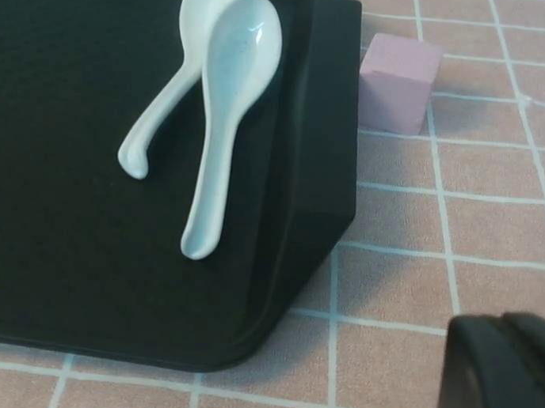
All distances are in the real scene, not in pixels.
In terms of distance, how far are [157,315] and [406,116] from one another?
7.09 inches

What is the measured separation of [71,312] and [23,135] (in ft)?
0.390

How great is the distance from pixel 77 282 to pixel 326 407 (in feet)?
0.376

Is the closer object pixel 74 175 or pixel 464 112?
pixel 74 175

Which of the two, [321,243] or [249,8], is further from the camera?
[249,8]

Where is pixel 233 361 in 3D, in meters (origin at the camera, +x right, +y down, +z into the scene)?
(-0.015, 0.060, 0.271)

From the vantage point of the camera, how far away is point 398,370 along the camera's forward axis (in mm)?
292

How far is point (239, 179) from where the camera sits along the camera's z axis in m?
0.357

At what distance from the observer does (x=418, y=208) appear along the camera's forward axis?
1.180 ft

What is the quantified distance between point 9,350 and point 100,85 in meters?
0.175

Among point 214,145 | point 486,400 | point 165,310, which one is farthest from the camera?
point 214,145

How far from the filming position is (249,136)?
1.248ft

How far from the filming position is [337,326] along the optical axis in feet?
0.995

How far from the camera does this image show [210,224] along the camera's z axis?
32.6cm

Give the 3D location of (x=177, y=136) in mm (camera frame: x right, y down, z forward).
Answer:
(-50, -36, 374)

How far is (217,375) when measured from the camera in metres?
0.281

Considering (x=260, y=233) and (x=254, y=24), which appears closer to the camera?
(x=260, y=233)

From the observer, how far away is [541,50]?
1.569ft

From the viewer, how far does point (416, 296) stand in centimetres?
32.0

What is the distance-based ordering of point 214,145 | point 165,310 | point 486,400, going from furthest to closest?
point 214,145, point 165,310, point 486,400

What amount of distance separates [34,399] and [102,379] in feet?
0.086

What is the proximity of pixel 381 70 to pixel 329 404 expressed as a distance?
0.593 feet

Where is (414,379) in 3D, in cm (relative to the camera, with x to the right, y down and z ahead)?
(5.5, 6.9, 29.0)
